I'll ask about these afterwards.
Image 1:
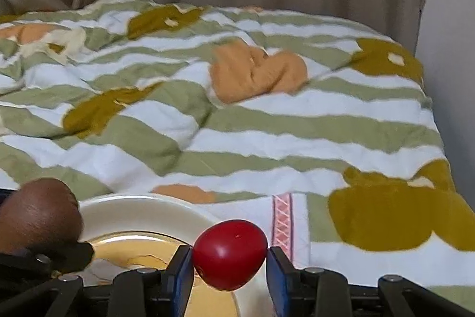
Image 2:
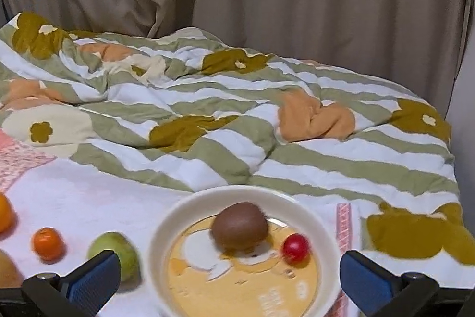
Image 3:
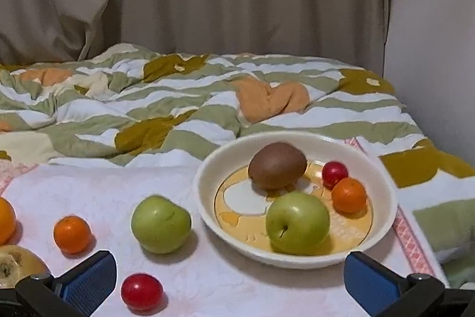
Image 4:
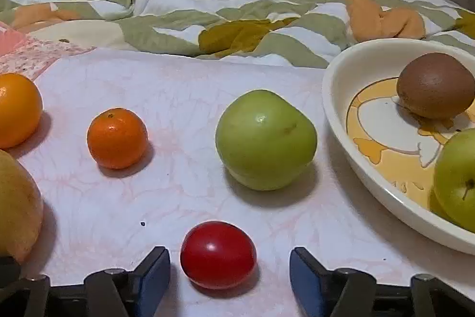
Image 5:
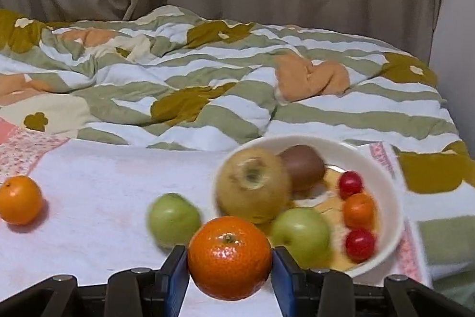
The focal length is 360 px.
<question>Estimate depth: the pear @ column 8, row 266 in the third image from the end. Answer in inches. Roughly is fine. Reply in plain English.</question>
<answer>It's 9 in away.</answer>
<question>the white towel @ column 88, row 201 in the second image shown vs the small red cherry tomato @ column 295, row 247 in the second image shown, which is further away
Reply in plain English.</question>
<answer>The more distant is the white towel.</answer>
